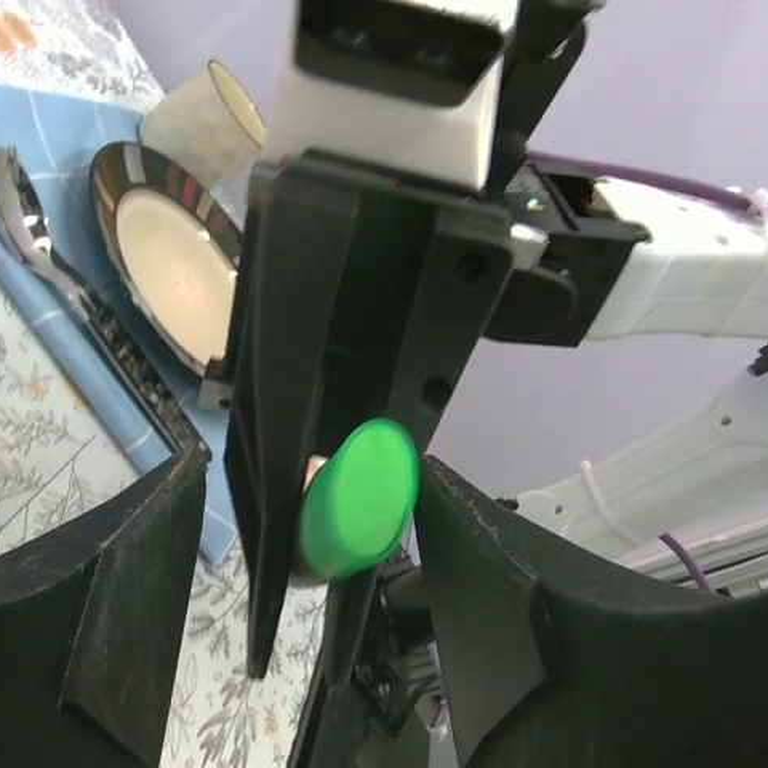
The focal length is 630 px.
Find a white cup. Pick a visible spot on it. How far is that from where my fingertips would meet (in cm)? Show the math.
Where the fingertips would meet: pixel (306, 465), depth ≈ 14.9 cm
White cup: pixel (205, 127), depth ≈ 51.1 cm
Forward = object depth − fingertip depth = 51.1 − 14.9 = 36.2 cm
Right of the fingertips ≈ -8.6 cm
Down from the fingertips ≈ -23.3 cm
Straight-line distance = √(forward² + right² + down²) = √(36.2² + (-8.6)² + (-23.3)²) = 43.9 cm
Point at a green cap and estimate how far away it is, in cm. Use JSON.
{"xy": [362, 496], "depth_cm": 10.9}
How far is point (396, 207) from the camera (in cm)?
15.3
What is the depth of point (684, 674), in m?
0.046
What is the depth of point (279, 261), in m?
0.148
